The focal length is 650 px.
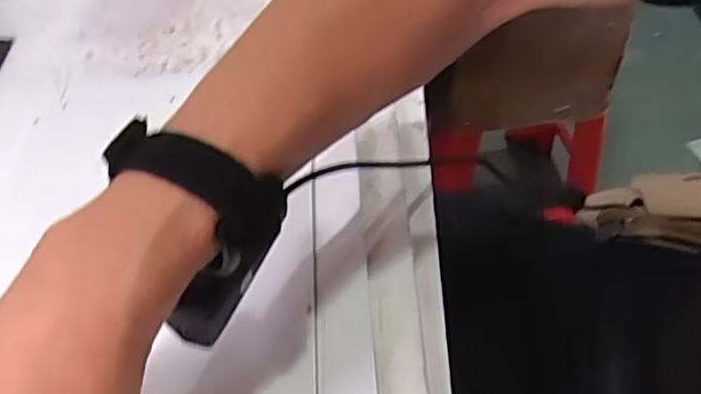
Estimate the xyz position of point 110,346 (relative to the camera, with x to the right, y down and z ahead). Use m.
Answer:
(-0.078, 0.049, 0.208)

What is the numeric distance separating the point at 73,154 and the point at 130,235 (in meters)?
0.251

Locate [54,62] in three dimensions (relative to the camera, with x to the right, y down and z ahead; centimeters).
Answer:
(-24.8, -11.2, 52.5)

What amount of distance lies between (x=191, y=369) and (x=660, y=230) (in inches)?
13.50

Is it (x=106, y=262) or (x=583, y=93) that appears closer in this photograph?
(x=106, y=262)

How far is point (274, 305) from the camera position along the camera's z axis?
0.347m

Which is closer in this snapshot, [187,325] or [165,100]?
[187,325]

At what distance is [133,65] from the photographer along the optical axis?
0.521m

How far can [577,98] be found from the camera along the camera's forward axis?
1.105 meters

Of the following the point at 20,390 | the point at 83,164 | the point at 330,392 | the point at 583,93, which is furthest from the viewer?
the point at 583,93

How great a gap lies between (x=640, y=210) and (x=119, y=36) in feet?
1.451

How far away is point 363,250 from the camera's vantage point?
38.8cm

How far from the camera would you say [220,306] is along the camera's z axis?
0.284m

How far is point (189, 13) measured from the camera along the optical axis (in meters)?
0.571

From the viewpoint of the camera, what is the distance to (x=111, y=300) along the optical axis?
0.208m

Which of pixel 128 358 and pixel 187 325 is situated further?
pixel 187 325

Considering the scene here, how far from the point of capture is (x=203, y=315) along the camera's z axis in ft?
0.927

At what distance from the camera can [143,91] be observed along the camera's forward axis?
1.600 ft

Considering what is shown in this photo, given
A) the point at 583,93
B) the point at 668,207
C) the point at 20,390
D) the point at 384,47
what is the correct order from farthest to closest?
1. the point at 583,93
2. the point at 668,207
3. the point at 384,47
4. the point at 20,390

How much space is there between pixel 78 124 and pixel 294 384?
0.262m

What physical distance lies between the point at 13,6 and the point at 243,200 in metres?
0.489

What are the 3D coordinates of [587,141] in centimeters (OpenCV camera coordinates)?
(40.7, -9.6, 118.0)

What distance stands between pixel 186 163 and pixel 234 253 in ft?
0.135
